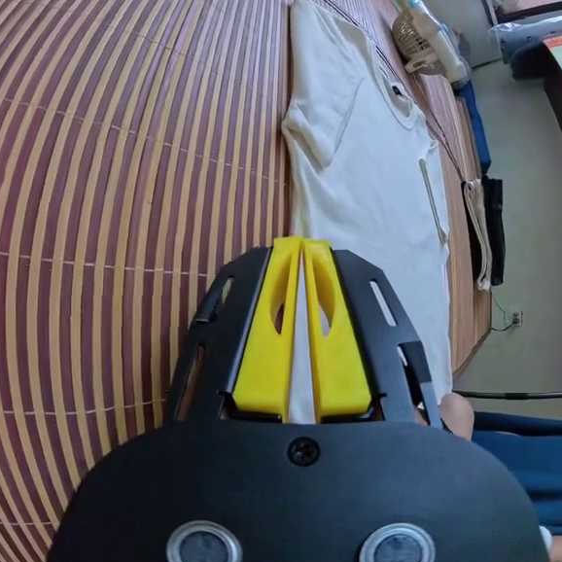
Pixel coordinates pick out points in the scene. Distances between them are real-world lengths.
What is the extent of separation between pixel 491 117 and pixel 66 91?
8.840 feet

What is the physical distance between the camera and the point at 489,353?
1.70 meters

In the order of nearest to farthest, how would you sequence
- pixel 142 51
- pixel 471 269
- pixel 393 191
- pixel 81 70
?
pixel 81 70 < pixel 142 51 < pixel 393 191 < pixel 471 269

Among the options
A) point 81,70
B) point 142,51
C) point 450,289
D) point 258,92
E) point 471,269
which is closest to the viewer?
point 81,70

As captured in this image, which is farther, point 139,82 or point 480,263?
point 480,263

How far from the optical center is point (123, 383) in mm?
168

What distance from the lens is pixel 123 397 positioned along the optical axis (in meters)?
0.17

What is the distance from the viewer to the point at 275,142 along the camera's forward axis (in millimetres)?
264

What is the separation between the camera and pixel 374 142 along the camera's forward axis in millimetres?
411

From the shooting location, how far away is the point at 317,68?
29.4cm

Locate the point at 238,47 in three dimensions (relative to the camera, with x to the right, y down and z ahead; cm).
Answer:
(-5.1, -25.4, 23.0)

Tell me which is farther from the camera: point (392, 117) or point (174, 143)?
point (392, 117)

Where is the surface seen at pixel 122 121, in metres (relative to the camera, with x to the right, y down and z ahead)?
(-0.119, -0.112, 0.160)

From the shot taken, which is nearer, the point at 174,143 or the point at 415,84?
the point at 174,143

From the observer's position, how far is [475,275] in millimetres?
1108

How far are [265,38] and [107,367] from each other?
382 millimetres

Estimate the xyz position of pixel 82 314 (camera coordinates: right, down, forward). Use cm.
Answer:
(-12.6, 2.5, 15.0)

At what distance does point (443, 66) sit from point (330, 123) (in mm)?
900

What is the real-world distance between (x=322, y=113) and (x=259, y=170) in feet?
0.42

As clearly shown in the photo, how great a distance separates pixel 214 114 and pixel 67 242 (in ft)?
0.54

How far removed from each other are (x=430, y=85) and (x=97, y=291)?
5.025 ft

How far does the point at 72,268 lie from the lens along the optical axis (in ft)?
0.48

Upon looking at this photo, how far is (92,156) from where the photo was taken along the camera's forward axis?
0.15 m
